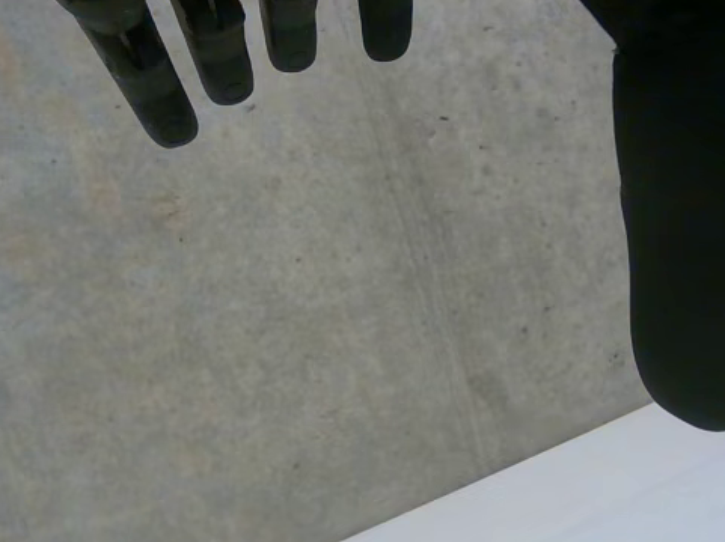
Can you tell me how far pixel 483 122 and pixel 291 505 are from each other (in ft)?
1.626

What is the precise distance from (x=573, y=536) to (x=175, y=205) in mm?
511

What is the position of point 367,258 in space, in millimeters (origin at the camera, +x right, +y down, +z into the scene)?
(6, -14, 677)

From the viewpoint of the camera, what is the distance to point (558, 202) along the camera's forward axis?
0.725m

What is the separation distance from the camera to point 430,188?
0.692 m

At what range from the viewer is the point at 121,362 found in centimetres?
62.6

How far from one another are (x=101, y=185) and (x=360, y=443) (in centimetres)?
39.0

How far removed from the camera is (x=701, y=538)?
453 mm

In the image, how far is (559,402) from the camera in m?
0.724

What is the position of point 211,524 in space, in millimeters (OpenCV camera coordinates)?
(-162, 274, 642)

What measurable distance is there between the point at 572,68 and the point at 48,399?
0.703 meters

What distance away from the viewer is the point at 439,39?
0.695 metres

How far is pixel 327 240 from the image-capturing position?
2.193 ft

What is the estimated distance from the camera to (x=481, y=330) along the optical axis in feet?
2.310

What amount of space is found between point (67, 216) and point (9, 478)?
267 millimetres

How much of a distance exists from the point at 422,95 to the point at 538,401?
397 mm

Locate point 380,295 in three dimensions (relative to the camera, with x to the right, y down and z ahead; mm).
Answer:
(22, 29, 680)

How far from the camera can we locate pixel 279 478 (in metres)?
0.657
